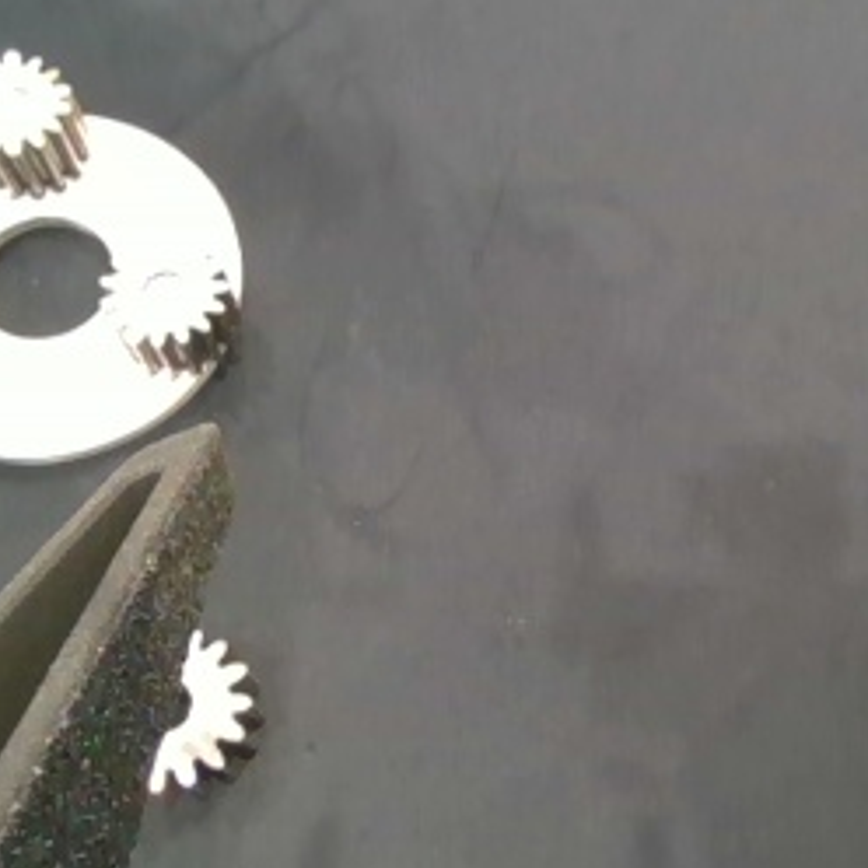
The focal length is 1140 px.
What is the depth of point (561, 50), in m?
0.47
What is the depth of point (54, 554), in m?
0.10
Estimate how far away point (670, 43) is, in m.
0.47
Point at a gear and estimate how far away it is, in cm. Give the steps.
Location: (204, 715)
Endpoints: (189, 789), (229, 658)
Size in the image = √((229 - 189)² + (789 - 658)²) = 137 px
True size ≈ 4.1 cm
Depth = focal length · true size / size in the image = 1140 · 4.1 / 137 = 34.1 cm
